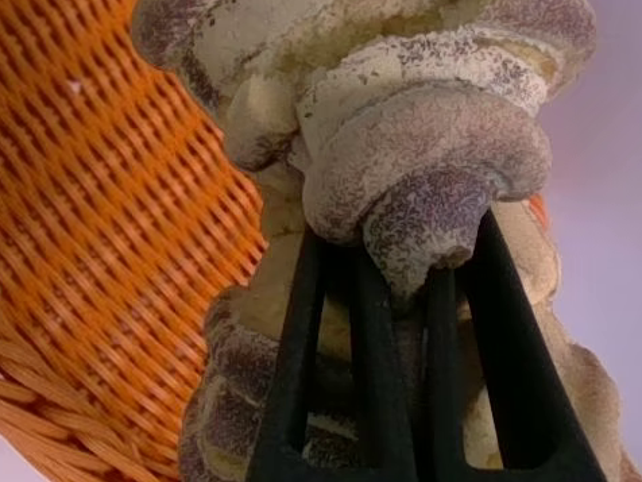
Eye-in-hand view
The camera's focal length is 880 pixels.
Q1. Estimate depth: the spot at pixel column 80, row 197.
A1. 0.268 m

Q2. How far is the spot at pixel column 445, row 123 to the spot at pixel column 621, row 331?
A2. 0.325 m

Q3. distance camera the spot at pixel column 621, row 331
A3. 0.392 m

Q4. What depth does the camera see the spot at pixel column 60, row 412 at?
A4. 0.180 m

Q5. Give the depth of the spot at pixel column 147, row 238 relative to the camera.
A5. 0.287 m

